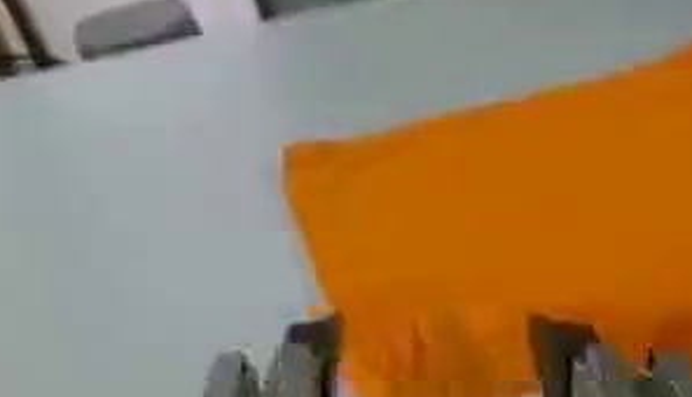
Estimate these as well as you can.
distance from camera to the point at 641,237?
Its depth is about 35 centimeters.
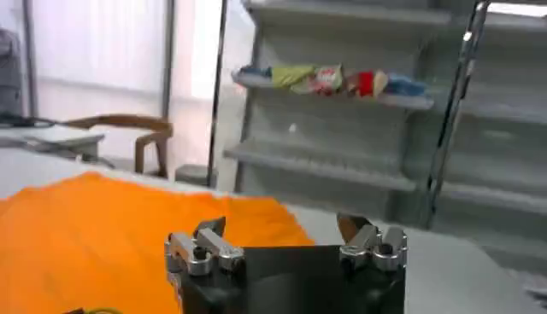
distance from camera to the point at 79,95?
Its depth is about 223 centimeters.
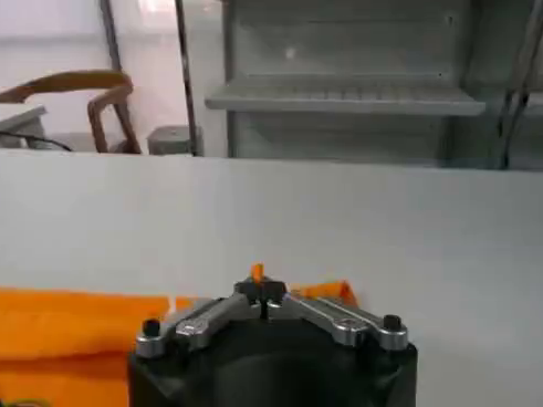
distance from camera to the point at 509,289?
Its depth is about 33 centimeters.
